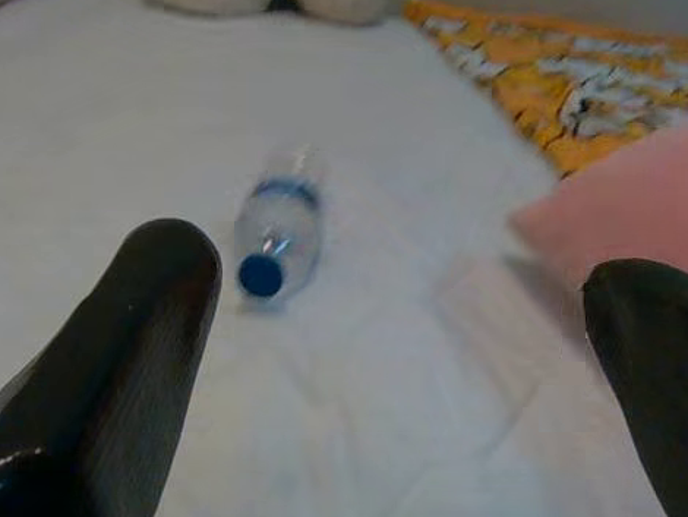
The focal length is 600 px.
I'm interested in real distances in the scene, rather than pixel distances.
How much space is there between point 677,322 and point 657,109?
93.2cm

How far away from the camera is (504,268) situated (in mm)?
491

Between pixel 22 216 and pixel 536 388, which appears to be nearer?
pixel 536 388

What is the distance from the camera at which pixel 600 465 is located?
0.346 metres

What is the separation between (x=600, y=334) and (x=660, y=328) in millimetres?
18

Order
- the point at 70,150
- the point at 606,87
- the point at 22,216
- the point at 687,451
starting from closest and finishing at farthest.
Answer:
the point at 687,451 → the point at 22,216 → the point at 70,150 → the point at 606,87

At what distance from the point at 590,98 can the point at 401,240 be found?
1.608 ft

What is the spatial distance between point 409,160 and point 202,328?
0.578 metres

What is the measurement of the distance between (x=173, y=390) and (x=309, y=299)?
1.135 feet

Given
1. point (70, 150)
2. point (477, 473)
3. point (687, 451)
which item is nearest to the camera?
point (687, 451)

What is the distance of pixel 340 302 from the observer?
0.432 metres

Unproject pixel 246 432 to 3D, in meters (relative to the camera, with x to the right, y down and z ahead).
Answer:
(-0.053, 0.095, 0.335)

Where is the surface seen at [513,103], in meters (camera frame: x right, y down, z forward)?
(0.239, -0.219, 0.826)

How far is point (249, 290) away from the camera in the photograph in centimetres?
39.2

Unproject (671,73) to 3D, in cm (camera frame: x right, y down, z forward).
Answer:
(61.2, -34.4, 108.2)

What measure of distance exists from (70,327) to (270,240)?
33.4 cm

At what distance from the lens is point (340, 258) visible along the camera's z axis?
18.81 inches

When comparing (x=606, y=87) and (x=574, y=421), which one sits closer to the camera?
(x=574, y=421)

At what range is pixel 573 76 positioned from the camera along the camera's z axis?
97.3cm

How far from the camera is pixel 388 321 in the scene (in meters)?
0.421

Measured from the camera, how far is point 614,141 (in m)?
0.706

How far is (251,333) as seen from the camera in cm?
39.4

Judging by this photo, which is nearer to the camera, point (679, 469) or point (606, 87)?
point (679, 469)
